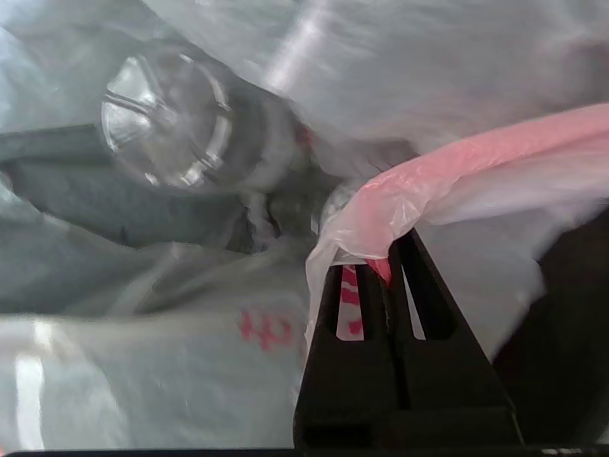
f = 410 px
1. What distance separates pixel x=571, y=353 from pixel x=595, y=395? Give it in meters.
0.049 m
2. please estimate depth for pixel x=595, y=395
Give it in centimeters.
33.0 cm
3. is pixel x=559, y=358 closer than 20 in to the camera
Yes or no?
yes
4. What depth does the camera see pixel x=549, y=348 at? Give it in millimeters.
316 mm
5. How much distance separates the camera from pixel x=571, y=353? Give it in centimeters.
32.3 cm
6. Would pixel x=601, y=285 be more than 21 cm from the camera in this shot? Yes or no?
yes
